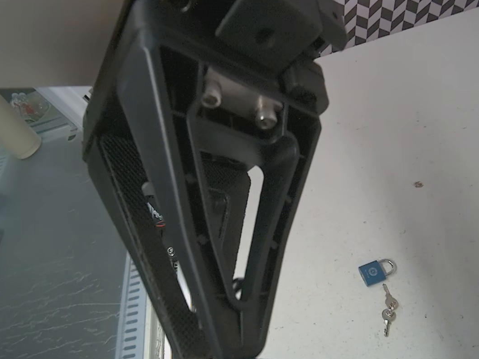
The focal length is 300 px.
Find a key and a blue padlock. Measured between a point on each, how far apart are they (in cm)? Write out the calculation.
Key: at (389, 314), depth ≈ 35.7 cm
Blue padlock: at (374, 274), depth ≈ 37.7 cm
Difference across the image ≈ 4.1 cm
Depth difference = 37.7 − 35.7 = 2.0 cm
Distance = √(difference across the image² + depth difference²) = √(4.1² + 2.0²) = 4.6 cm
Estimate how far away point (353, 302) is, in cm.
37.4
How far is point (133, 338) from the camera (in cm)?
41.9
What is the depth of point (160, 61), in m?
0.08
